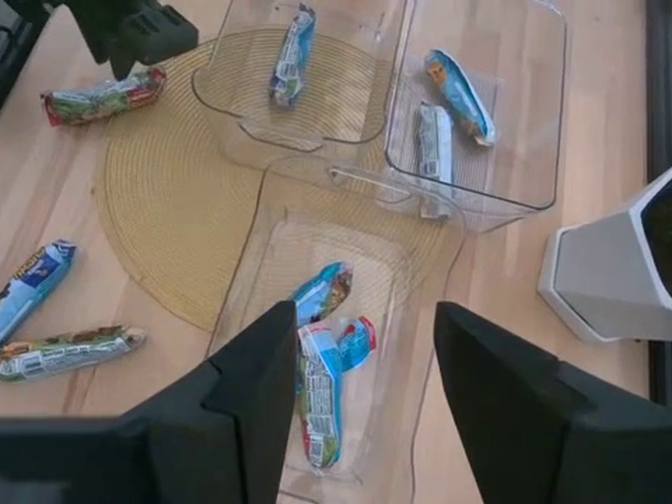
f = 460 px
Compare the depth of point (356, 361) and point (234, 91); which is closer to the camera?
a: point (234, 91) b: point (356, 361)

b

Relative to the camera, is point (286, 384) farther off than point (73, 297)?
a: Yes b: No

b

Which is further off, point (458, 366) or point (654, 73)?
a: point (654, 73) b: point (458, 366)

a

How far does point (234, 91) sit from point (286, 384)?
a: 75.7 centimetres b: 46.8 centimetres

b

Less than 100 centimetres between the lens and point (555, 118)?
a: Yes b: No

a

